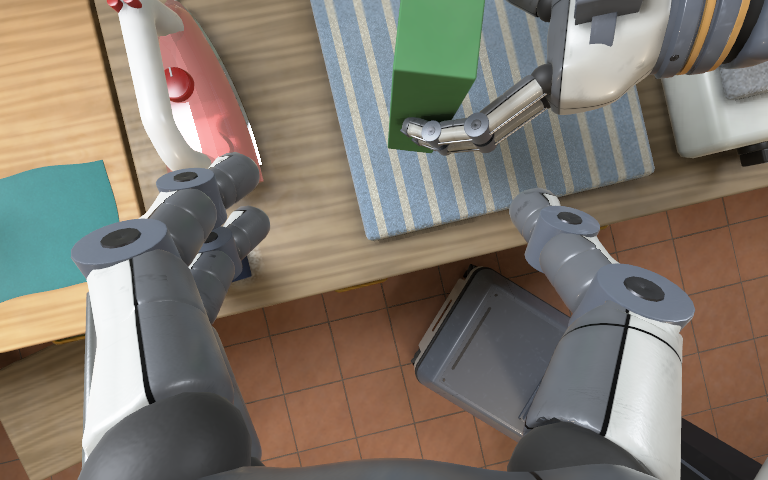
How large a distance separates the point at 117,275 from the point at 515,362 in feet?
3.836

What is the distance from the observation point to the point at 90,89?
20.28 inches

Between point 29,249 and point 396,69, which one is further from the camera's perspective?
point 29,249

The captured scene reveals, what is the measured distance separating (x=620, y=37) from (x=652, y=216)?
1515mm

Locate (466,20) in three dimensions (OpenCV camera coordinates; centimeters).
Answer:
(4.9, -12.9, 18.2)

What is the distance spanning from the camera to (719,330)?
1.319m

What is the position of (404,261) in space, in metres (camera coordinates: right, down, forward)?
(0.031, 0.033, 0.468)

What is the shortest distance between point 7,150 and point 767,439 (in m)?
2.618

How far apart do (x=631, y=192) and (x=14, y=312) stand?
1017 millimetres

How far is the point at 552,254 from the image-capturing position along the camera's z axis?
0.097 meters

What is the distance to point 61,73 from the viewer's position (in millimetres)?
514

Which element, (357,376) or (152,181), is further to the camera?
(357,376)

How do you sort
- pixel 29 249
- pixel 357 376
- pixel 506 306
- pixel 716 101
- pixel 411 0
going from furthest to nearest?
pixel 357 376
pixel 506 306
pixel 29 249
pixel 716 101
pixel 411 0

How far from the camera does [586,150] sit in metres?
0.450

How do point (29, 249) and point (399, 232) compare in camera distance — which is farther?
point (29, 249)

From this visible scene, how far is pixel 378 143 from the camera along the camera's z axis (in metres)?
0.444

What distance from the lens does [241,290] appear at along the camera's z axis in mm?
463

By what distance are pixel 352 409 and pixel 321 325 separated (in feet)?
1.230

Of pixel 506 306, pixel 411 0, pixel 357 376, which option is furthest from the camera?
pixel 357 376

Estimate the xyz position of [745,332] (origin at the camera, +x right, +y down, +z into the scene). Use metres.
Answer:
(1.549, 0.396, 1.321)

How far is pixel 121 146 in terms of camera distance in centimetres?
51.7

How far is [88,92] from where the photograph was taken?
1.690 ft

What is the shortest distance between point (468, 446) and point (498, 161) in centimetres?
131.5
